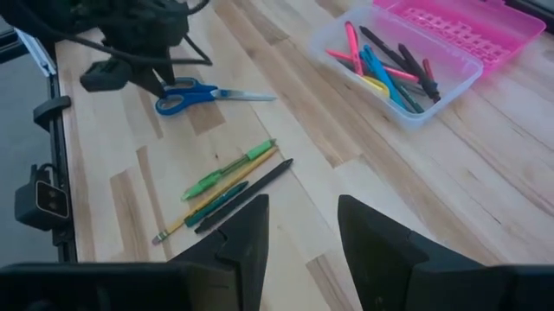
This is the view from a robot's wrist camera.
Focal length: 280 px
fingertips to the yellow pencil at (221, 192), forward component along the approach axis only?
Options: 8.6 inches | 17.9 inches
8.6 inches
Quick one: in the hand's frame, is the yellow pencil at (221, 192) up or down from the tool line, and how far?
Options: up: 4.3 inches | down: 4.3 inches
down: 4.3 inches
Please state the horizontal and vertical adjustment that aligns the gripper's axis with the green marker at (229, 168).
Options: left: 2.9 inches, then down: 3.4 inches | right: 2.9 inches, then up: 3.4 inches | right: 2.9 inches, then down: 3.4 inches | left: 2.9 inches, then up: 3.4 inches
left: 2.9 inches, then down: 3.4 inches
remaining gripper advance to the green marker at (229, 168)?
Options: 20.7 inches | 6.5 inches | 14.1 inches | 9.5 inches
9.5 inches
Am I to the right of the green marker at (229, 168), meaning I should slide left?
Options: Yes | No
Yes
